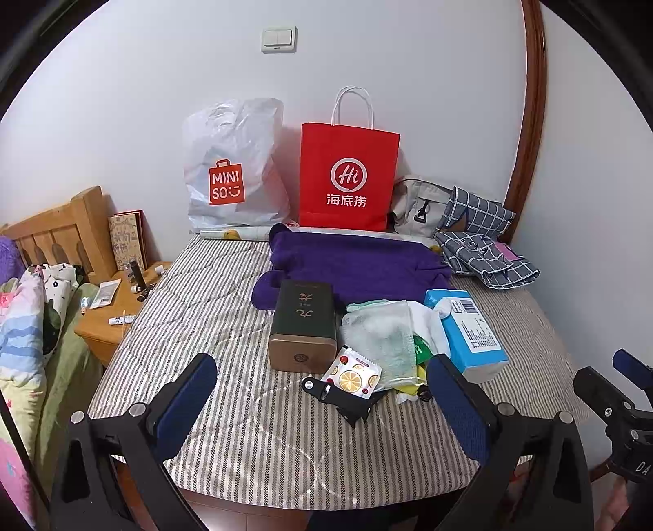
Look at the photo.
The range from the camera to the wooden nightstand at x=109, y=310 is 562 mm.
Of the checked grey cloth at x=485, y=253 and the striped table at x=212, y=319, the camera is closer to the striped table.
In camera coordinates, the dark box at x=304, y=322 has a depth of 302 mm.
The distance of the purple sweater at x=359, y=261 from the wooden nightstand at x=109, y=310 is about 743 mm.
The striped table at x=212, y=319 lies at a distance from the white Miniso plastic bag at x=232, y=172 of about 319 mm.
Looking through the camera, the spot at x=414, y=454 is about 230 mm away.
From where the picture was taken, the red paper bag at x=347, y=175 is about 546 mm away.
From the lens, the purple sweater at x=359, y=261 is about 529 mm away.
